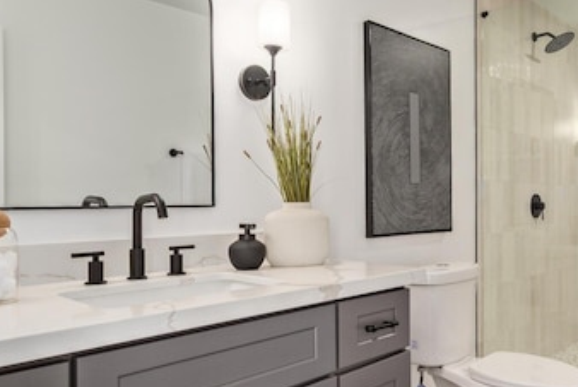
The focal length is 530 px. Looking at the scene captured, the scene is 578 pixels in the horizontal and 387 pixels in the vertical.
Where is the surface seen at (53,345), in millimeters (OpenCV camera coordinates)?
(-366, 242, 918)

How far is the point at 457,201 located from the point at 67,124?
1.89 meters

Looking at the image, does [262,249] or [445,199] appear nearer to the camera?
[262,249]

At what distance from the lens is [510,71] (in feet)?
9.97

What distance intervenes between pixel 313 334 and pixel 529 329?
2380 mm

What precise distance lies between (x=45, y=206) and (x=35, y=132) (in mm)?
194

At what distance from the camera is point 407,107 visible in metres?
2.45

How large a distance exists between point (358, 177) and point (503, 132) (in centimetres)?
123

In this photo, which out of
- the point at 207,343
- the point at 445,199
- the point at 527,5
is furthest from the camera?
the point at 527,5

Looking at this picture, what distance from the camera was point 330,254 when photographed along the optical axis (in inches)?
85.6

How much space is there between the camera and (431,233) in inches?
101

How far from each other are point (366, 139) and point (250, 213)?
0.68 m

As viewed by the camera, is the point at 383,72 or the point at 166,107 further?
the point at 383,72

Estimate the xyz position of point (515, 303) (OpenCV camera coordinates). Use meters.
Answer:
(1.37, 0.67, 3.03)

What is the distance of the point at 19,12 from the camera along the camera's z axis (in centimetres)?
150

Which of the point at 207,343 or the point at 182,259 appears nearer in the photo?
the point at 207,343

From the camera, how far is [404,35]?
2.45 meters

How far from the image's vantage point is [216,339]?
1125 mm

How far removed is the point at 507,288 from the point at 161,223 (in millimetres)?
2152

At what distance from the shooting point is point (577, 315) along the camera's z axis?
3.48 m

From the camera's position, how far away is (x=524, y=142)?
3.10 metres

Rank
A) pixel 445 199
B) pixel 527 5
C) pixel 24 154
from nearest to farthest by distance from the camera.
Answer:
pixel 24 154 < pixel 445 199 < pixel 527 5

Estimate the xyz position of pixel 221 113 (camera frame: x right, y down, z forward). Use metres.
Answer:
(-0.22, -0.27, 1.86)
